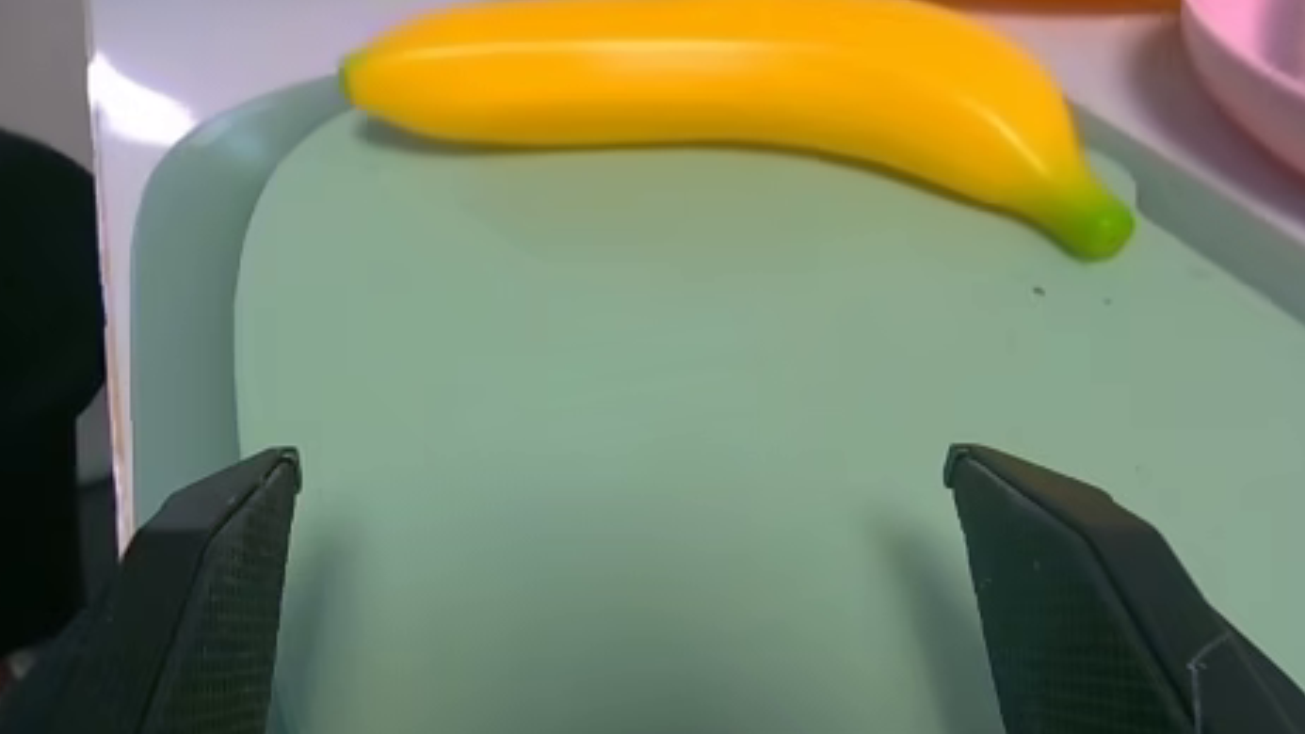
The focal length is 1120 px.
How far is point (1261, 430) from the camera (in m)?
0.180
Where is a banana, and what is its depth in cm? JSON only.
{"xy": [877, 80], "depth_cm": 23.3}
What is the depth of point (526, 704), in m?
0.143
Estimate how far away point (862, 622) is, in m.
0.152
